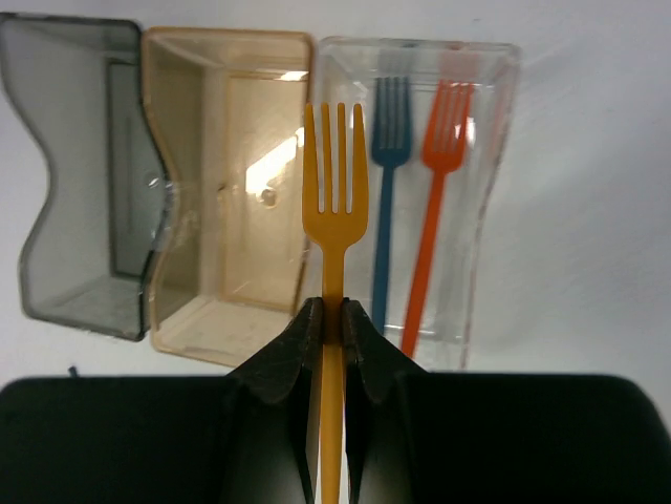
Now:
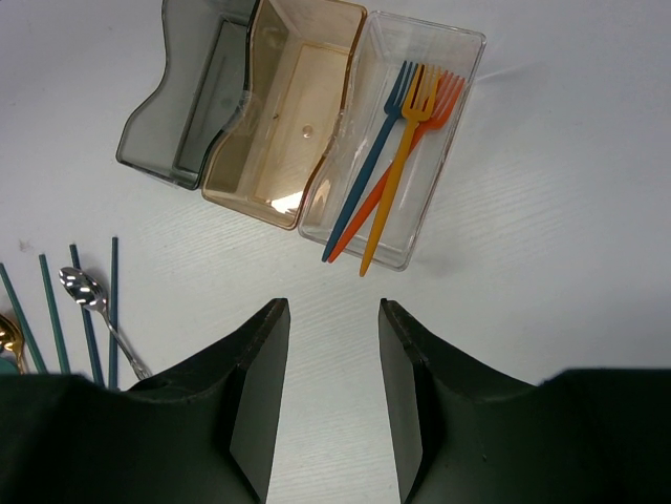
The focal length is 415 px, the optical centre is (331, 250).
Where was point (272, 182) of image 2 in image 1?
[242, 273]
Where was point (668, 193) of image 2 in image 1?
out of view
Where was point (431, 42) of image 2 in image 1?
[423, 60]
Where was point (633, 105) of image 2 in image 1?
out of view
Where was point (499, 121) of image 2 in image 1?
[536, 138]
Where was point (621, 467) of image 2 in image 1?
on the gripper
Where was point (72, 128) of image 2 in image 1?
out of view
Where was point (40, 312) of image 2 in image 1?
hidden
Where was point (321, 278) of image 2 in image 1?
hidden
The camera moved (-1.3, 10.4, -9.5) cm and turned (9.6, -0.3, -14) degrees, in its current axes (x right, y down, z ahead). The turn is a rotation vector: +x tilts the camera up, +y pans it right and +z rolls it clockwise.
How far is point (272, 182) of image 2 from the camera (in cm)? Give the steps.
Same point in image 1: (242, 273)
Lens distortion: small
Corrected for the turn = (242, 273) rotated by (-9.6, 0.3, 14) degrees = (231, 321)
Parallax in y = 321 - 182 = 139 px
Pixels from centre = 321 - 250 = 71 px
Depth = (focal length * move down - pixels from centre * move ahead) / parallax = (415 * 10.4 - 71 * (-9.5)) / 139 = (4316 - (-674.5)) / 139 = 4990.5 / 139 = 35.9 cm
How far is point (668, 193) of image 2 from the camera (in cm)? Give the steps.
Same point in image 1: out of view, so can't triangulate
Depth by eye: about 28.6 cm
